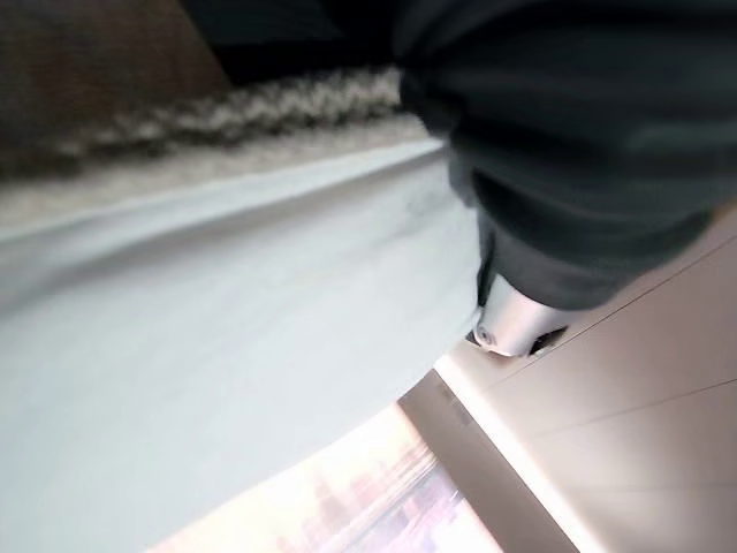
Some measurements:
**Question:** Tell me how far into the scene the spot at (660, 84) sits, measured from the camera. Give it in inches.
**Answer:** 2.4

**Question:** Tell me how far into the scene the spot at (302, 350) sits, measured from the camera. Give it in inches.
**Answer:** 5.1

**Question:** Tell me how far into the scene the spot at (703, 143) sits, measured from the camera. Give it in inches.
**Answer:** 2.8

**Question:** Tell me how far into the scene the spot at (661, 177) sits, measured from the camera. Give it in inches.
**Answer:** 2.7

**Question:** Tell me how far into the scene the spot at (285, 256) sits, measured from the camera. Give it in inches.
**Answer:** 3.8

